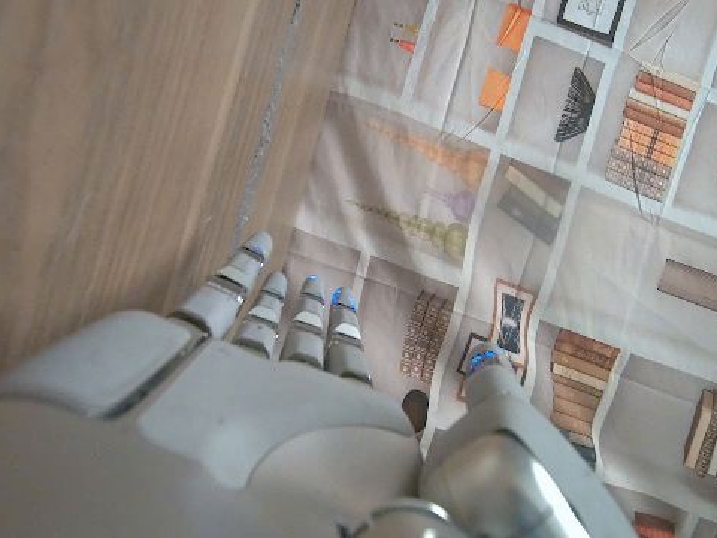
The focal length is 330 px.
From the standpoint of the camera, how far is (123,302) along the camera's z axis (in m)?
0.141

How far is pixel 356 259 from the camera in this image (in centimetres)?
53.3

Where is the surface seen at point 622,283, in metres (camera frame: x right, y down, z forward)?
(0.421, 0.022, 0.550)

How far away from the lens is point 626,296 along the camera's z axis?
1.807 ft

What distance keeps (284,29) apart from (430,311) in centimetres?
39.8

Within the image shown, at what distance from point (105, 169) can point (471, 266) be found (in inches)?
19.53

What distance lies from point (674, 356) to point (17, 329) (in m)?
0.778

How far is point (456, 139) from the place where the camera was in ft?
1.744

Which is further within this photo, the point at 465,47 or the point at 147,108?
the point at 465,47

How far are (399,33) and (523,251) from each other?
36.9 centimetres

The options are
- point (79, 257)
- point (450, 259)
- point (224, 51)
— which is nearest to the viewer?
point (79, 257)

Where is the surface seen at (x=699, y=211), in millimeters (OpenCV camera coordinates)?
(545, -84, 557)

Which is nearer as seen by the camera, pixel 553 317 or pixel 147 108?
pixel 147 108

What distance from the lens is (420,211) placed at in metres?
0.526

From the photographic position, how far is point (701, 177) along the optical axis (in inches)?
21.92

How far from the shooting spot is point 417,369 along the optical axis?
0.543 meters

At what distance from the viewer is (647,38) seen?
1.805 ft

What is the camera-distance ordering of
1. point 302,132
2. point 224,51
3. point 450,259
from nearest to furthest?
point 224,51, point 302,132, point 450,259

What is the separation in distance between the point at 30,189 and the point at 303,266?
0.445 metres

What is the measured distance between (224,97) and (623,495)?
0.784m

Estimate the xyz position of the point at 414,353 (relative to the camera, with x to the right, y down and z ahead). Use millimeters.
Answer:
(90, 128, 542)

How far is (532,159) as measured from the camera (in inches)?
21.22
